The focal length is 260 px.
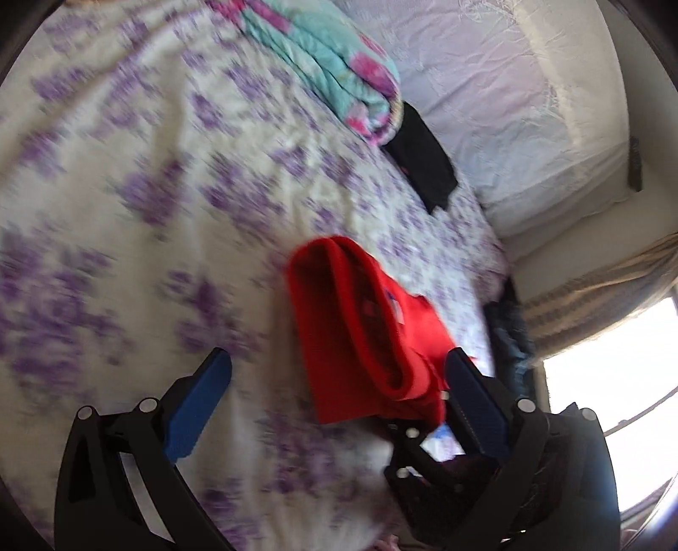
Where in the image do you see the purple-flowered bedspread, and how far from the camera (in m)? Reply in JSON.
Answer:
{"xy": [126, 178], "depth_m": 0.095}

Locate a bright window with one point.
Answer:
[614,402]

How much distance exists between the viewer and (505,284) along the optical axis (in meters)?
1.061

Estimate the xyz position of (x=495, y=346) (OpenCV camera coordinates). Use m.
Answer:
(0.598, 0.254, 0.821)

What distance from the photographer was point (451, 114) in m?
0.665

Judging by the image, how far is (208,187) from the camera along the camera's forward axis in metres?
0.140

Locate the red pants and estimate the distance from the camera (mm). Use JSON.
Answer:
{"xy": [364, 334], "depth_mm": 125}

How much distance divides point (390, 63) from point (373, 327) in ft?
2.275

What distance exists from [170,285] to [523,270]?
1432 mm

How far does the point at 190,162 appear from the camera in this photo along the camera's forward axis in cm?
13.1

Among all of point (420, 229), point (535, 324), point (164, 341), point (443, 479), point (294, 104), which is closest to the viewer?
point (164, 341)

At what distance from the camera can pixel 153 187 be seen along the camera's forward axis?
4.24 inches

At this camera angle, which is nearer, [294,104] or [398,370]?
[398,370]

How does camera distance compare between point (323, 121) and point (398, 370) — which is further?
point (323, 121)

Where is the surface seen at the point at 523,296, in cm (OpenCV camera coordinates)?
(93.3, 8.7, 105.0)

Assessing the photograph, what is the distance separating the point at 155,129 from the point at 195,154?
3.4cm

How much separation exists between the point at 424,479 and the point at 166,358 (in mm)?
162

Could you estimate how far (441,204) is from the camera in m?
0.637

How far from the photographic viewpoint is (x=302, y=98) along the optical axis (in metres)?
0.292

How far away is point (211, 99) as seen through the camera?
16.1 cm
